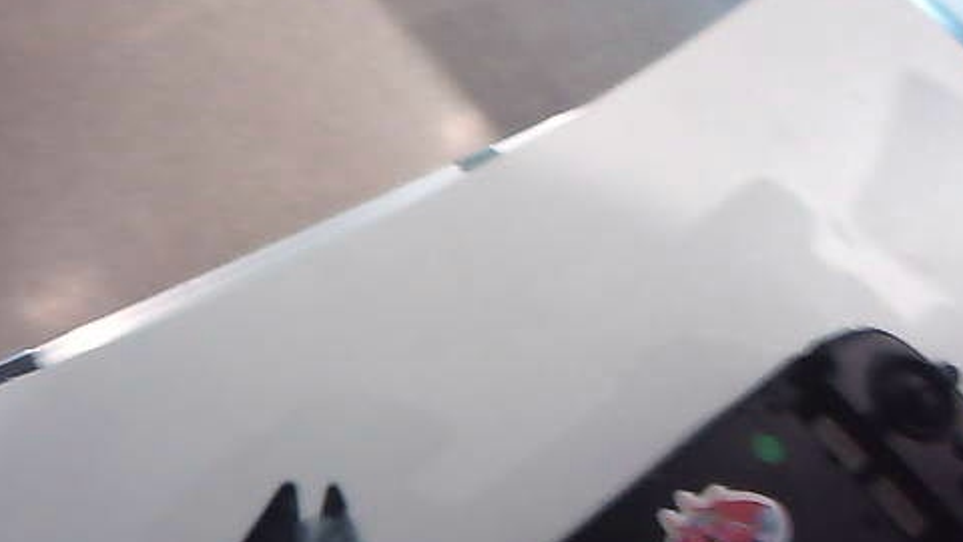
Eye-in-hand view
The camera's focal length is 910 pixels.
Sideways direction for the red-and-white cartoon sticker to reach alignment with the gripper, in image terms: left.
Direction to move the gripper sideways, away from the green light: left.
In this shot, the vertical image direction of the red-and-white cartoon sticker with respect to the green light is down.
